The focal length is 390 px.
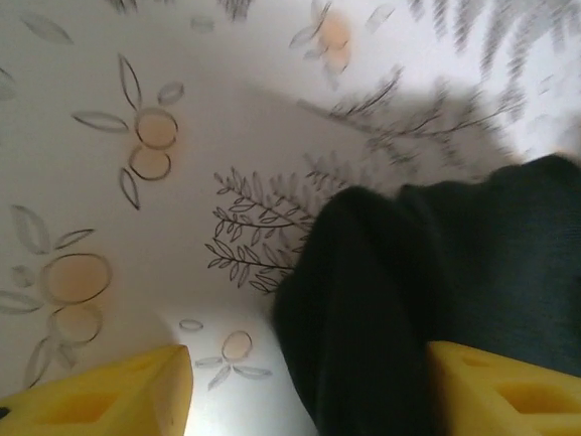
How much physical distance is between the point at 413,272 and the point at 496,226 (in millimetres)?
30

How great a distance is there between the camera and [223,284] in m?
0.10

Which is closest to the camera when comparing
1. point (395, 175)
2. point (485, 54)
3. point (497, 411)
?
point (497, 411)

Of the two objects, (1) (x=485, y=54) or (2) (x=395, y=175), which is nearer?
(2) (x=395, y=175)

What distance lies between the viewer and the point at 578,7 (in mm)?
196

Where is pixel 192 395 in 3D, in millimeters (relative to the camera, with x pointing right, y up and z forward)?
(-25, -45, 99)

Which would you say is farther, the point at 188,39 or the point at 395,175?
the point at 395,175

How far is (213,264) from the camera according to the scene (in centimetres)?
10.0

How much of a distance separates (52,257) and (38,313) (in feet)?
0.04

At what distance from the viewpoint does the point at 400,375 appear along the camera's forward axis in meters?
0.09

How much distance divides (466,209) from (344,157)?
39 millimetres

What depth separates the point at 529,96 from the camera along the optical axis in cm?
17.6

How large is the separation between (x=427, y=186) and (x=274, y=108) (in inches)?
2.19

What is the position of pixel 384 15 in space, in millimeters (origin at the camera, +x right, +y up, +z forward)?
(31, 66, 127)

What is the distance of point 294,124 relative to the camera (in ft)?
0.36

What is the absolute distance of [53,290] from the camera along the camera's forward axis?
0.269ft

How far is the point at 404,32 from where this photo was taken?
0.13 meters

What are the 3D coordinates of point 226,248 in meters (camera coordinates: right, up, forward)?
(-0.017, -0.008, 0.102)

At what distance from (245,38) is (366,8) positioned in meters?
0.05

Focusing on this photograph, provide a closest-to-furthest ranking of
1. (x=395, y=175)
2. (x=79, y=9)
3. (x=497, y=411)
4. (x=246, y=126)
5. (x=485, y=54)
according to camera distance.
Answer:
(x=497, y=411)
(x=79, y=9)
(x=246, y=126)
(x=395, y=175)
(x=485, y=54)

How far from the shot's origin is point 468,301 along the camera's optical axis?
9.6 cm

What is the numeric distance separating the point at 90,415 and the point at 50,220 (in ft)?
0.13
